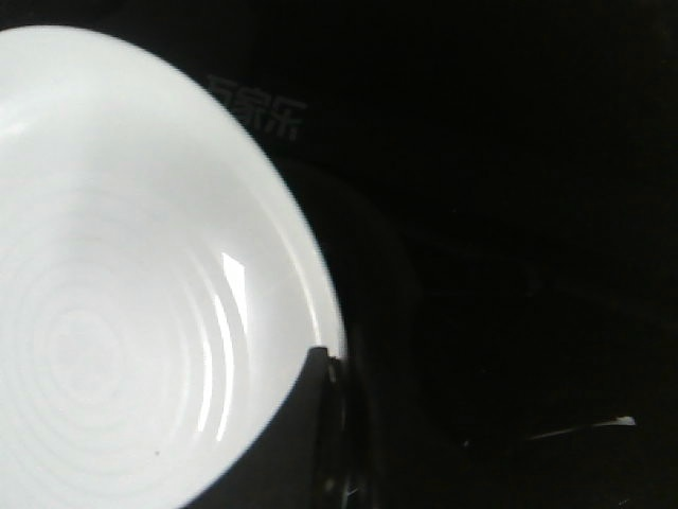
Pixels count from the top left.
> How far does the camera sit from the spot at x=71, y=121 (mm)?
139 millimeters
> What depth does the camera see the spot at x=90, y=425 at (mm)?
143 millimeters
> Depth estimate for the spot at x=351, y=290, please. Answer in mm.
173 millimeters
> Estimate how far the spot at x=351, y=290 lies from the spot at x=241, y=137 in the physical scene. Answer in mm.
66 millimeters
